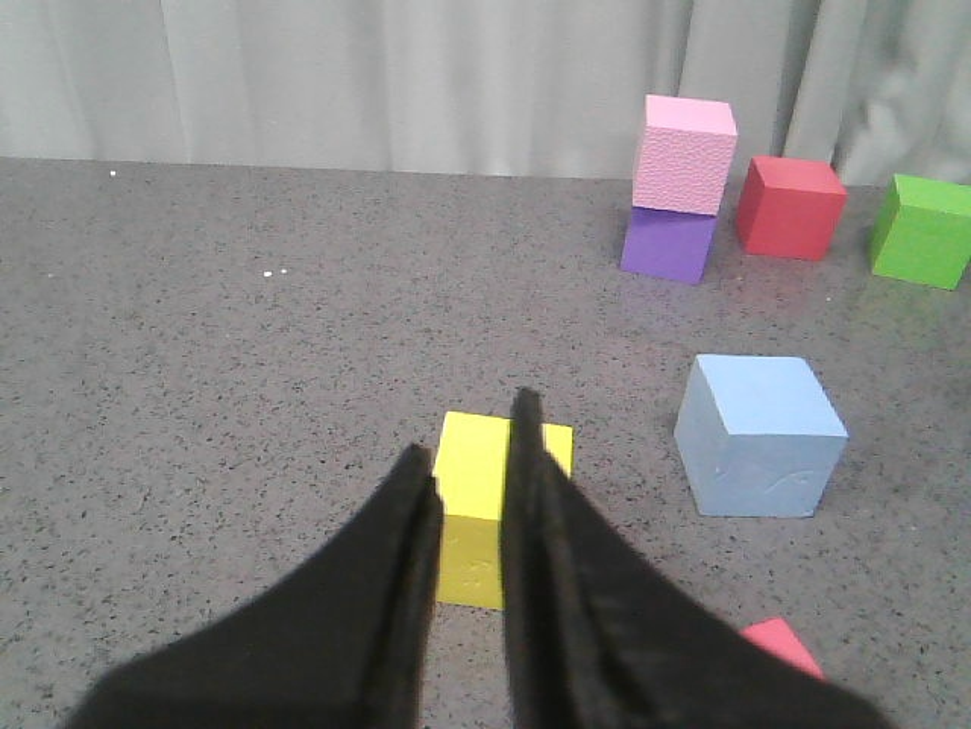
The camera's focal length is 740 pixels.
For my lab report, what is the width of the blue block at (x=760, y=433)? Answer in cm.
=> 9.2 centimetres
